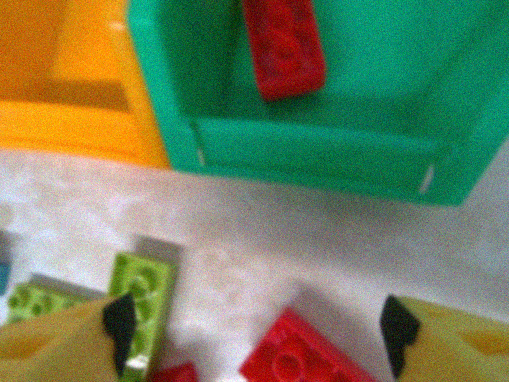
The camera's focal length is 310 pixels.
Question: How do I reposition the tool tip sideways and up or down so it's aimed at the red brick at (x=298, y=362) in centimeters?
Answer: 1.8 to the right; 5.1 down

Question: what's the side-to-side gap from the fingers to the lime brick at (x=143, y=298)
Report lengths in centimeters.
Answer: 5.7 to the left

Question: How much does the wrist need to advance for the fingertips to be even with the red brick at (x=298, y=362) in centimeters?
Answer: 2.0

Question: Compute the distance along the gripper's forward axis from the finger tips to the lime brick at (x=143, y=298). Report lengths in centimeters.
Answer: 5.3

